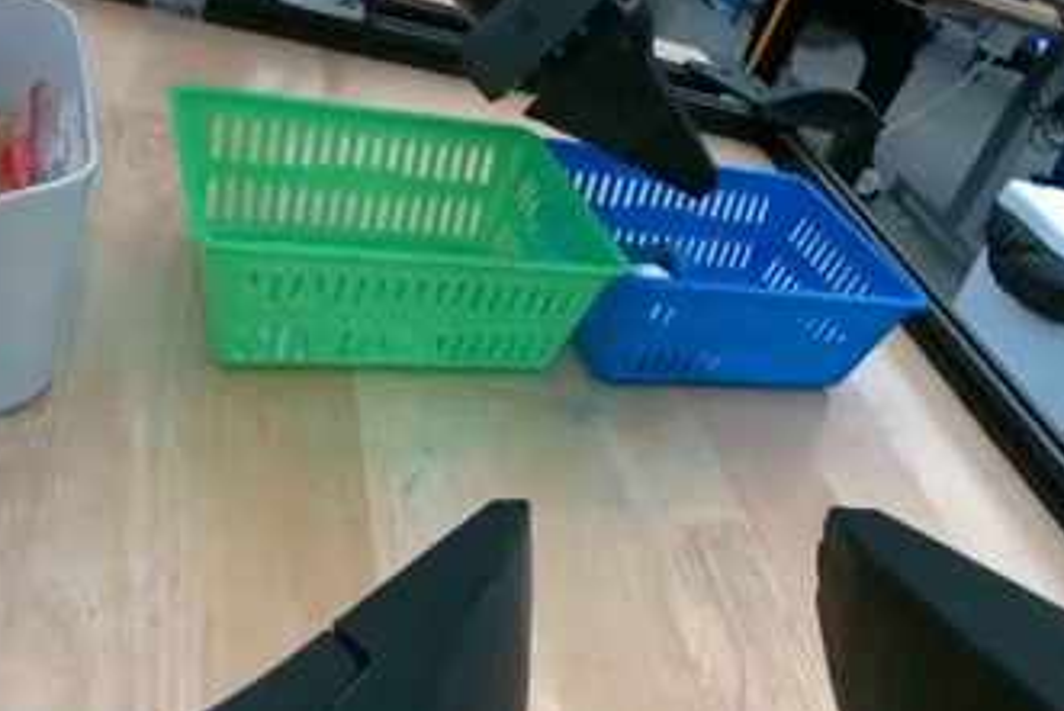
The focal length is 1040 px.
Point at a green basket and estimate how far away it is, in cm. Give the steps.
Position in the image: (448, 226)
Opposite edges: (195, 225), (606, 233)
Span in the image = √((606 − 195)² + (233 − 225)²) = 411 px
Real span ≈ 16.4 cm
Distance = focal length × real span ÷ span in the image = 1040 × 16.4 ÷ 411 = 41.5 cm
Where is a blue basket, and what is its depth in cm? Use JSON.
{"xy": [782, 297], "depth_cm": 41.2}
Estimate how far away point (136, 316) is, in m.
0.361
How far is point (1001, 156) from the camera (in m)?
3.015
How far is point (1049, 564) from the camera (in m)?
0.419
